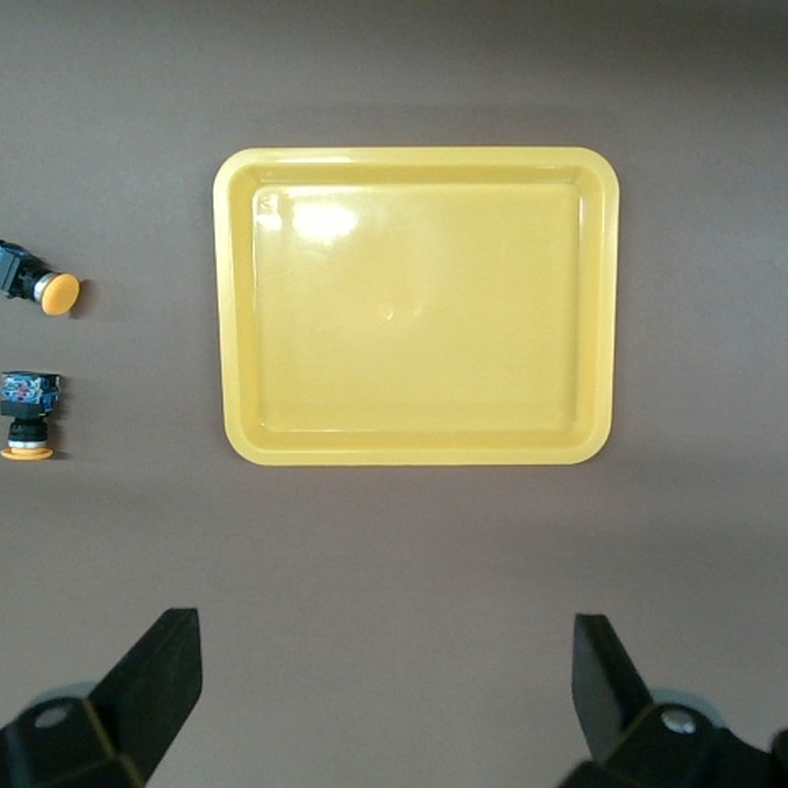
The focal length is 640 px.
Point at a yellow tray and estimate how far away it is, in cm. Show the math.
Position in the image: (417, 296)
Edge pixels: (219, 306), (613, 306)
Apparent span = 613 - 219 = 394 px
Physical span: about 33.3 cm
Depth = focal length * physical span / apparent span = 640 * 33.3 / 394 = 54.1 cm
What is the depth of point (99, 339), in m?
0.566
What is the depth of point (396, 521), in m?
0.585
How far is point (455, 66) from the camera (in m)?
0.533
